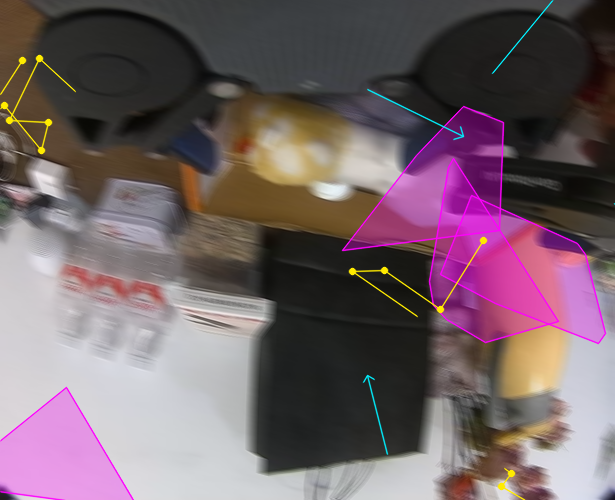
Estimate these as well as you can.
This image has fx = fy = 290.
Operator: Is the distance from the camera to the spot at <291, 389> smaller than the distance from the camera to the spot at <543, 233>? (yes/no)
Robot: No
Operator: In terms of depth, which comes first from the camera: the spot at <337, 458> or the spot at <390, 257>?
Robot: spot at <337, 458>
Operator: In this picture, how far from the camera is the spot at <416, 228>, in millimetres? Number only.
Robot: 305
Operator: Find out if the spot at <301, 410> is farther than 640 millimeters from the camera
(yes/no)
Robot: No
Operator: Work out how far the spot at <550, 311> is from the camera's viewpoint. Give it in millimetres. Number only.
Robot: 266
